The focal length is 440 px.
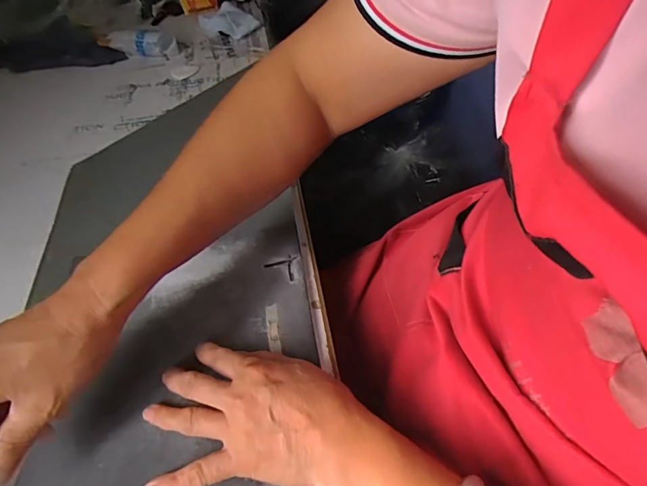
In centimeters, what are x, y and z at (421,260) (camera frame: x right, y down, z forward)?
(9.6, 1.7, 43.6)

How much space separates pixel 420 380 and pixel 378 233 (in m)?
0.594

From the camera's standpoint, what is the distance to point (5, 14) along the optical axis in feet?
2.560

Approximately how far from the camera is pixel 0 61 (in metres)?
0.725

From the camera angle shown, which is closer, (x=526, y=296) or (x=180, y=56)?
(x=526, y=296)

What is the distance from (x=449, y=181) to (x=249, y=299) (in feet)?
2.120

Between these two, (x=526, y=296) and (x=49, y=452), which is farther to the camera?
(x=49, y=452)

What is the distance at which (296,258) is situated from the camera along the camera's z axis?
427mm

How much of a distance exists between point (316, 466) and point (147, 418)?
5.42 inches

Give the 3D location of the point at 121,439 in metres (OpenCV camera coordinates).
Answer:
(-0.150, 0.146, 0.329)

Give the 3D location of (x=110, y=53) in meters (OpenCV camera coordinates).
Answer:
(-0.350, -0.312, 0.730)

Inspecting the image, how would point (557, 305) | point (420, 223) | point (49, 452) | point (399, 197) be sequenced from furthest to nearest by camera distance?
point (399, 197), point (420, 223), point (49, 452), point (557, 305)

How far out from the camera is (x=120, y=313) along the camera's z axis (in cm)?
28.2

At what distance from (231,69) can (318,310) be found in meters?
0.468

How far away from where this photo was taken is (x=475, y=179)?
2.981 feet

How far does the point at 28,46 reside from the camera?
0.743 meters

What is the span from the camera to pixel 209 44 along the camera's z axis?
74.9cm

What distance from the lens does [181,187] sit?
0.297 m

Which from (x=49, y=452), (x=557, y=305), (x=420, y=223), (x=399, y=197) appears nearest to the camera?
(x=557, y=305)

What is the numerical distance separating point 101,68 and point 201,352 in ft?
1.893

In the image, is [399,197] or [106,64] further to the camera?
[399,197]

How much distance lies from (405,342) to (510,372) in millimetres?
98

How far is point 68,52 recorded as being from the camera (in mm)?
735
